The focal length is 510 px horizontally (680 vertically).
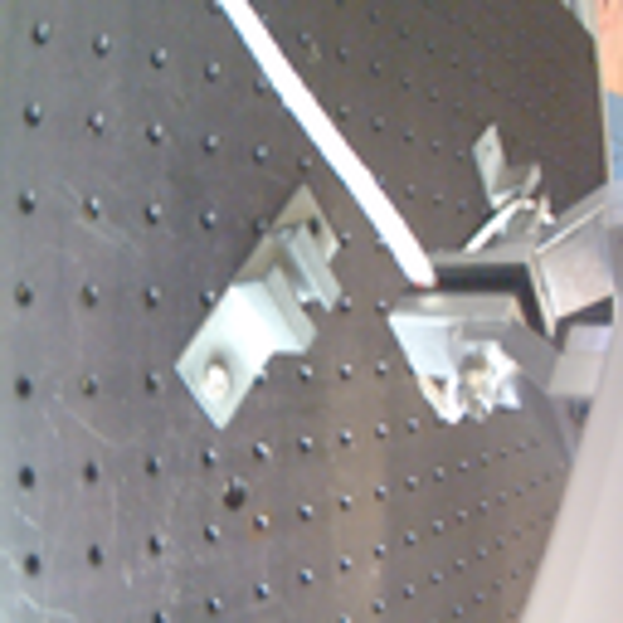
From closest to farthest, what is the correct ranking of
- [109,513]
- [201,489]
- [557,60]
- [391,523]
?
[109,513] < [201,489] < [391,523] < [557,60]

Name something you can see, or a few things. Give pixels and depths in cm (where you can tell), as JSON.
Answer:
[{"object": "cable", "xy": [328, 133]}, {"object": "fixture", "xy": [255, 328], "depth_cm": 21.6}]

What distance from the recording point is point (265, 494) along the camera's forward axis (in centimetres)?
22.2

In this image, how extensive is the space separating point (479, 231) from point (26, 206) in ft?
0.880

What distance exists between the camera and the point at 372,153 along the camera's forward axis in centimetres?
26.6

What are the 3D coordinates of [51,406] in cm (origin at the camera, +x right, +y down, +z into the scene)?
(-9.2, 2.6, 16.8)

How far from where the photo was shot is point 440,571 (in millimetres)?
295

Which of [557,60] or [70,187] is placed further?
[557,60]

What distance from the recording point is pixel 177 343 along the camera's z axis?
0.653 feet

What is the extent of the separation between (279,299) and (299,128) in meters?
0.075

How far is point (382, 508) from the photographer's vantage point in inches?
10.43

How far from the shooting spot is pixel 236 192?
21.6 centimetres

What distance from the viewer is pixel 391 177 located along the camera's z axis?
0.902 feet

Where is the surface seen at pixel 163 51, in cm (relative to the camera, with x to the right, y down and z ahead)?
(-6.0, -8.1, 19.6)

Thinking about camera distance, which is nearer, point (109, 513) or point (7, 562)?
point (7, 562)

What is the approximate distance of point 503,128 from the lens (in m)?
0.350

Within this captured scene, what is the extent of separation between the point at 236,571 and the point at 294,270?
10.2cm

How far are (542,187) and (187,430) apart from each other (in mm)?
324
